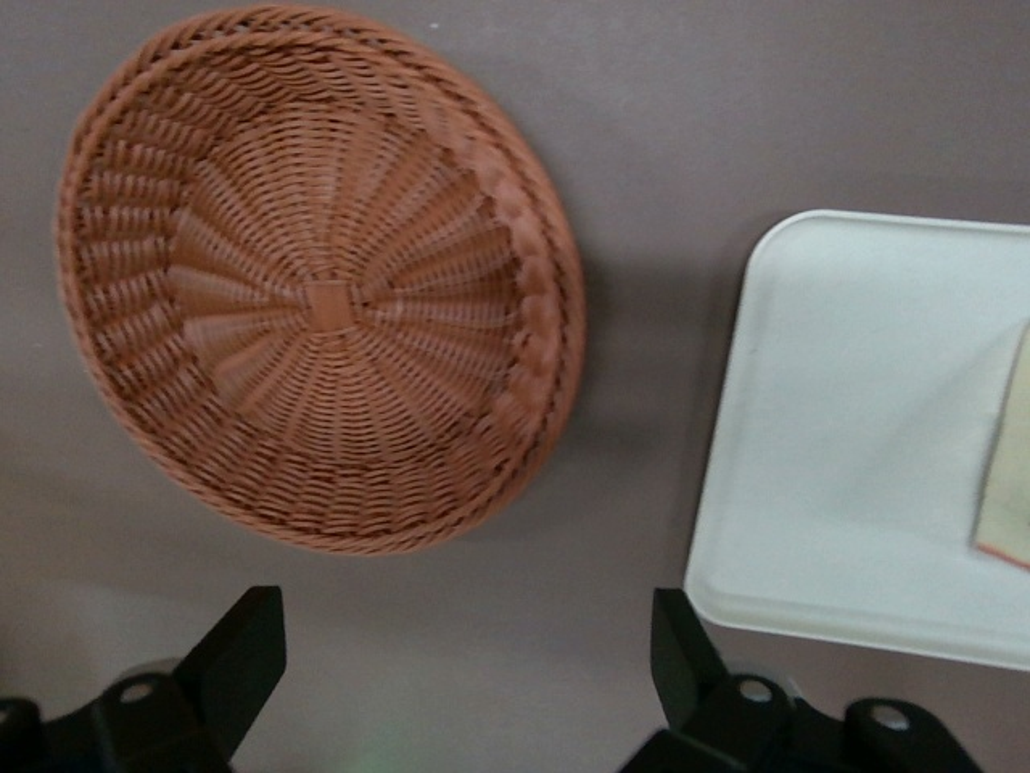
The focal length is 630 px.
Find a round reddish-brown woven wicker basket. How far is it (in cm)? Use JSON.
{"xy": [324, 282], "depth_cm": 36.3}
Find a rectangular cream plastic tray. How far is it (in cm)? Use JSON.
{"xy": [881, 322], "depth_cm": 33.7}
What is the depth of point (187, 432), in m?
0.386
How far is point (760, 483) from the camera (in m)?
0.381
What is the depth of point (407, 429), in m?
0.392
